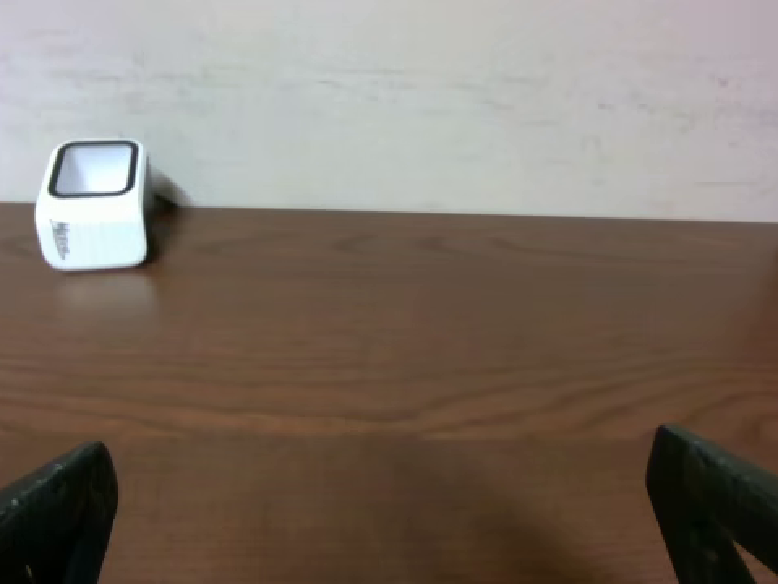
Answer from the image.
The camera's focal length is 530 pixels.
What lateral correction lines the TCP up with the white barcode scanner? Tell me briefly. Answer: From here, 242 millimetres to the left.
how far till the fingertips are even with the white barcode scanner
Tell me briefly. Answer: 368 millimetres more.
